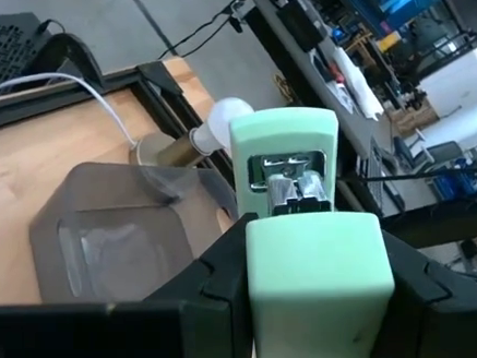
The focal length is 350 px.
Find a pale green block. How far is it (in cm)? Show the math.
Position in the image: (320, 269)
Edge pixels: (249, 284), (393, 284)
Apparent size = 393 - 249 = 144 px
Actual size ≈ 2.8 cm
Depth = focal length × actual size / apparent size = 350 × 2.8 / 144 = 6.8 cm
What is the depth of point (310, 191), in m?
0.10
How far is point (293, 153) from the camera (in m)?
0.11
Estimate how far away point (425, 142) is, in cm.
449.1
